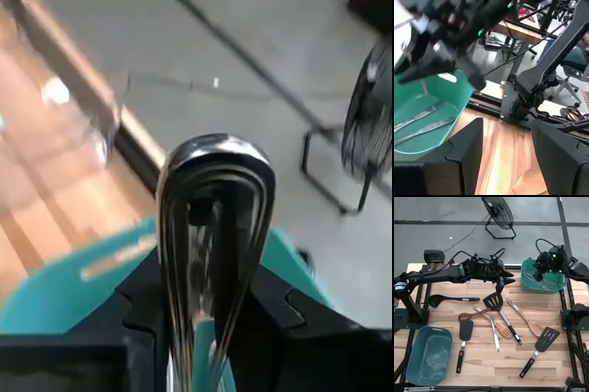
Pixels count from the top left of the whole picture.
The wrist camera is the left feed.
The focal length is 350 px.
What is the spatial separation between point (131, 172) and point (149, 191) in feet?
0.102

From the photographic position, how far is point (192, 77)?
1.798 m

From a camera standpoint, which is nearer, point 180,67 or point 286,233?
point 286,233

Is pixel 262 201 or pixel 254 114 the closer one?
pixel 262 201

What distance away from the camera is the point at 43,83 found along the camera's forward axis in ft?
1.349

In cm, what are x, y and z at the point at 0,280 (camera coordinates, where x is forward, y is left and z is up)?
(28.9, 17.0, -7.4)

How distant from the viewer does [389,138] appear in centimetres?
123.4

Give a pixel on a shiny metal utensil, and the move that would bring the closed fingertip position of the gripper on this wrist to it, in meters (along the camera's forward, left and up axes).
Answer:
(210, 233), offset (-0.041, -0.003, 0.012)

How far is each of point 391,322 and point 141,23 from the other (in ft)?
6.108

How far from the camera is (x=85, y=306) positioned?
0.850ft

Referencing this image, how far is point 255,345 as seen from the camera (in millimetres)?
71

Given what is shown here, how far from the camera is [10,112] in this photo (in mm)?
378

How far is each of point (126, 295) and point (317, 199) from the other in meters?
1.594

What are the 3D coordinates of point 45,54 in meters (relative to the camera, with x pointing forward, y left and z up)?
(0.432, 0.193, 0.181)

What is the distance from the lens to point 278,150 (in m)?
1.673

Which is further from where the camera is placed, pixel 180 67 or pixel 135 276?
pixel 180 67

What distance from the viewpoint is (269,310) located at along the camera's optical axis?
0.066m

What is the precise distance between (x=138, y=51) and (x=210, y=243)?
1.924 metres
